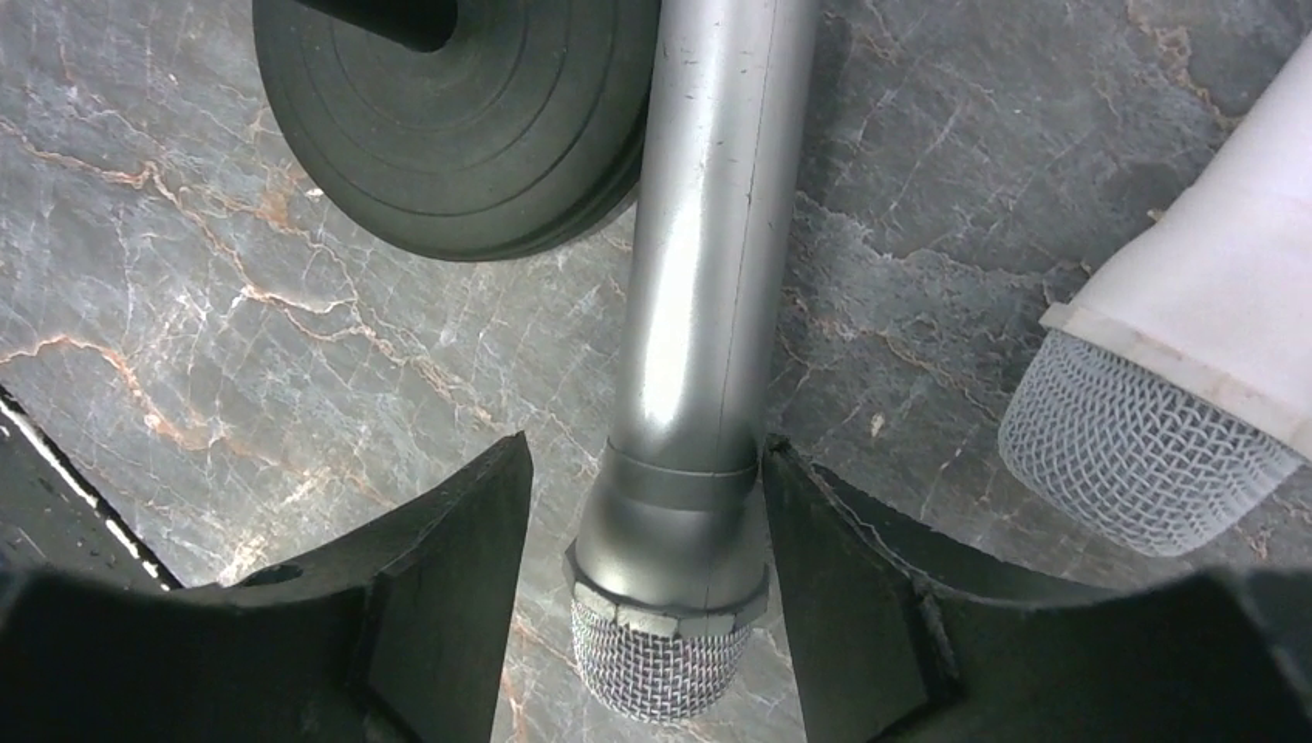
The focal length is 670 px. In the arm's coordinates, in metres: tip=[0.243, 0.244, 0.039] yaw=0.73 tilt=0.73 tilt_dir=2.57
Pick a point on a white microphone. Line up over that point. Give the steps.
White microphone: at (1154, 434)
Where the gripper would land: (645, 448)
Gap right in the picture: about 0.093 m
Gap up in the picture: about 0.012 m
Picture right, in the arm's axes = (cos(yaw), sin(yaw)) = (cos(0.73), sin(0.73)) = (0.745, 0.667)
Picture up, in the arm's axes = (-sin(yaw), cos(yaw)) = (-0.667, 0.745)
Move = gap right * picture right + gap up * picture up = 0.093 * (0.745, 0.667) + 0.012 * (-0.667, 0.745) = (0.061, 0.071) m
New position = tip + move = (0.243, 0.244) + (0.061, 0.071) = (0.304, 0.315) m
Length of the move = sqrt(0.061^2 + 0.071^2) = 0.094 m
Lined up already (within 0.02 m)? 0.094 >= 0.02, so no
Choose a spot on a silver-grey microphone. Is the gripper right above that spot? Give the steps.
Silver-grey microphone: at (667, 573)
Where the gripper would land: (645, 448)
Gap right in the picture: about 0.008 m
Gap up in the picture: about -0.024 m
Picture right, in the arm's axes = (cos(yaw), sin(yaw)) = (cos(0.73), sin(0.73)) = (0.745, 0.667)
Picture up, in the arm's axes = (-sin(yaw), cos(yaw)) = (-0.667, 0.745)
Move = gap right * picture right + gap up * picture up = 0.008 * (0.745, 0.667) + (-0.024) * (-0.667, 0.745) = (0.022, -0.013) m
New position = tip + move = (0.243, 0.244) + (0.022, -0.013) = (0.265, 0.231) m
Length of the move = sqrt(0.022^2 + (-0.013)^2) = 0.026 m
Lined up (within 0.02 m)? 0.026 >= 0.02, so no
